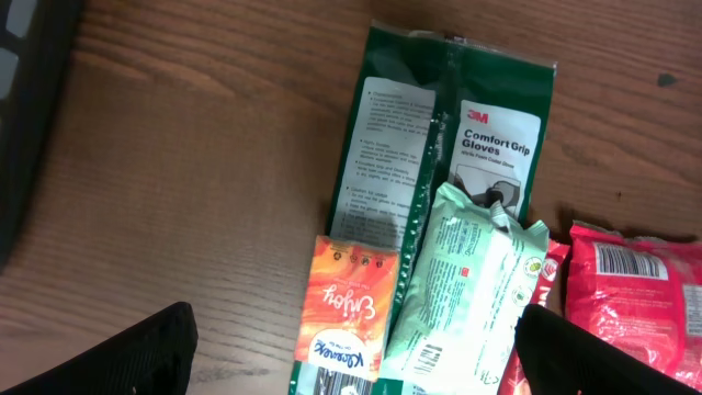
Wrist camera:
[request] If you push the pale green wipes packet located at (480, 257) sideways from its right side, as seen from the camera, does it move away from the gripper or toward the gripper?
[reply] Toward the gripper
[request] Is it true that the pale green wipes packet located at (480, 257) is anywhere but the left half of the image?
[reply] Yes
